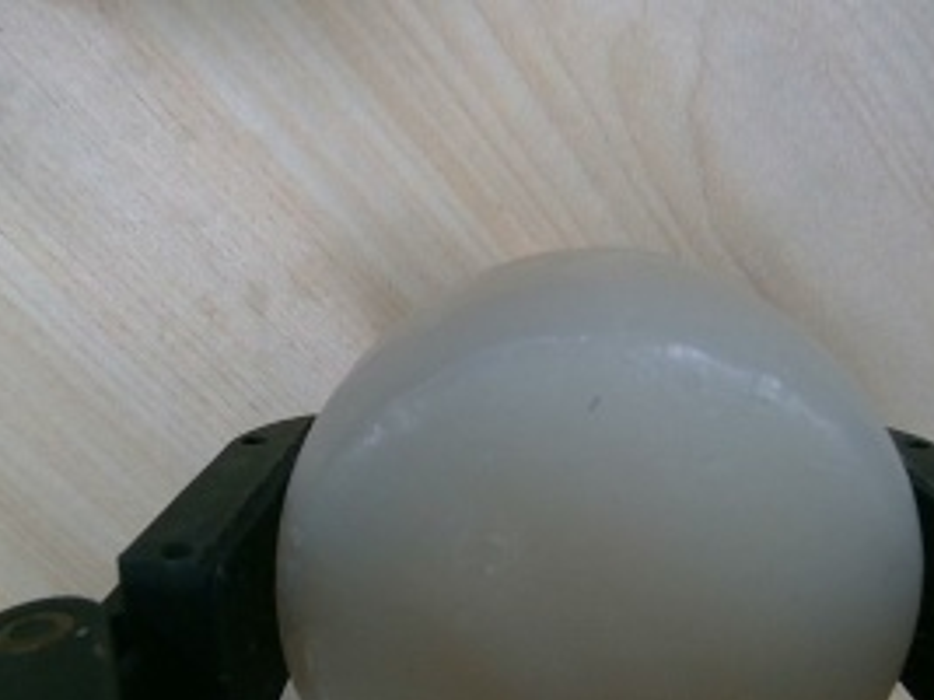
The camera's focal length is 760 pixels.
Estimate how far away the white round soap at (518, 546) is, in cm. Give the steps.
Actual size ≈ 6.3 cm
Edges: (281, 546), (918, 546)
Apparent size = 918 - 281 = 637 px
Depth = focal length * actual size / apparent size = 760 * 6.3 / 637 = 7.5 cm
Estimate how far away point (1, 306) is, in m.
0.134
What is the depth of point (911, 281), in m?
0.133
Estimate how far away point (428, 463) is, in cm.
6.9
